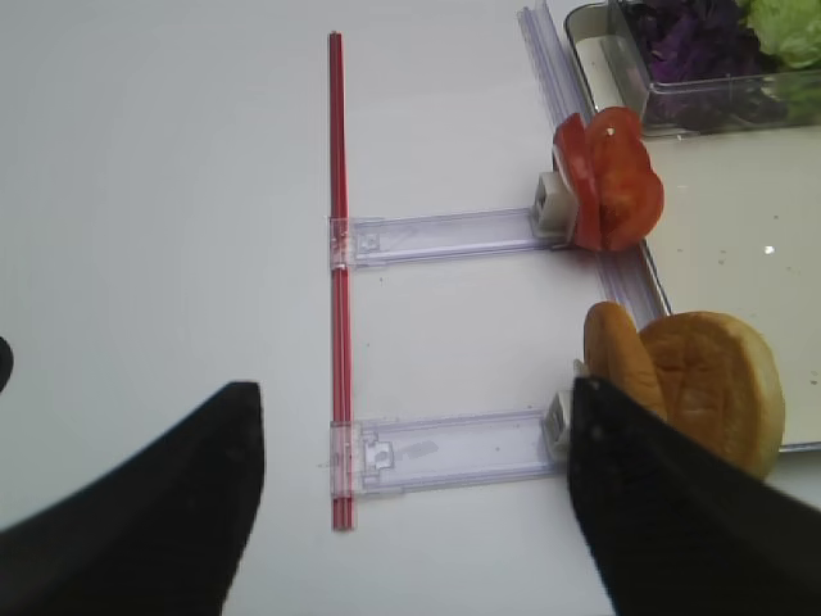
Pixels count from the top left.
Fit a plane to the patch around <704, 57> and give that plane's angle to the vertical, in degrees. 85
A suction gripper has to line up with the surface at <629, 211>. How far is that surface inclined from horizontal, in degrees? 36
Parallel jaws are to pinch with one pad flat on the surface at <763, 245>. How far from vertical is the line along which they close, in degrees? 0
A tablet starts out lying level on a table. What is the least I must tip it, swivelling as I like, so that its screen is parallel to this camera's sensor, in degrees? 30
